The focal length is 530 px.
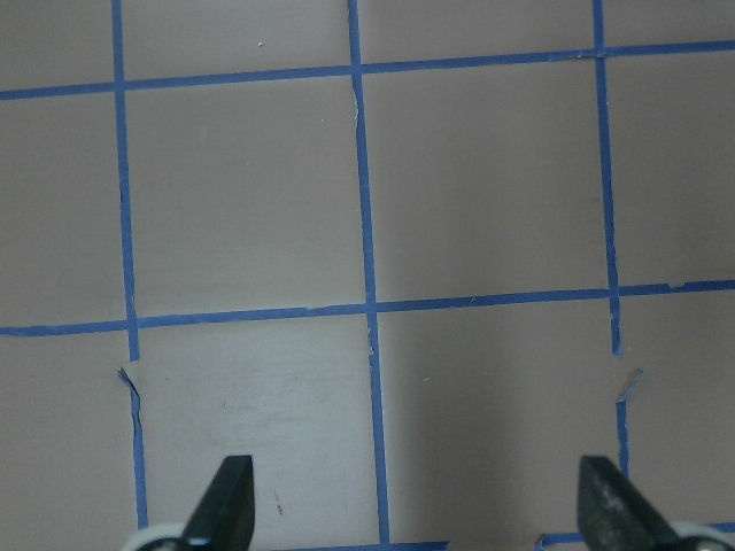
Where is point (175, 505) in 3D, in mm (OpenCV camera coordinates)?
(-195, 228, 532)

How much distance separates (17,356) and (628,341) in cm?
61.0

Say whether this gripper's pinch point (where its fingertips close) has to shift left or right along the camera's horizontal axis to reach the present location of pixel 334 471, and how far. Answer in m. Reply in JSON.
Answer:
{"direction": "left", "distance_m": 0.048}

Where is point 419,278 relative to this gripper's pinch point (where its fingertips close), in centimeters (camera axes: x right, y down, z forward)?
(3.6, -5.7, 36.9)

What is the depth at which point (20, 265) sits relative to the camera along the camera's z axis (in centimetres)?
53.5

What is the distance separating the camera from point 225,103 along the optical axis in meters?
0.534

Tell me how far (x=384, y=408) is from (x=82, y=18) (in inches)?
19.54

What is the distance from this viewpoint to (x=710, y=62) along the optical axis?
525mm

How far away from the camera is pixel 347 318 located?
530 millimetres

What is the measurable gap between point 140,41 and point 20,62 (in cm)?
12.5

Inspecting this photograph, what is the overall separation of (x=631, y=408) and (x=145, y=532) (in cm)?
49.9

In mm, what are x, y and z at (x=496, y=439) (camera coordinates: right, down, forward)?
(125, 160, 527)

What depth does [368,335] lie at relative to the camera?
530 mm

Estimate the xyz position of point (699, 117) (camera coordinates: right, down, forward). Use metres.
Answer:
(0.326, -0.159, 0.525)

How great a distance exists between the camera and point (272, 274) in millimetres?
532

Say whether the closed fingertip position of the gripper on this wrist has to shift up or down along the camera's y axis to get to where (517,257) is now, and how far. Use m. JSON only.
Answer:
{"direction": "up", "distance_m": 0.077}

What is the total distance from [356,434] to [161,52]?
43.1 centimetres

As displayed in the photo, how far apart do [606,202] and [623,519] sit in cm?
46.3

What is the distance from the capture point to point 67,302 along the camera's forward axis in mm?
535

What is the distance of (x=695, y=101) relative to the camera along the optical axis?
526 millimetres

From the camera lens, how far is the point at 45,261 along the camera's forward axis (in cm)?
53.5

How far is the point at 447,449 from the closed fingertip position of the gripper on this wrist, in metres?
0.390
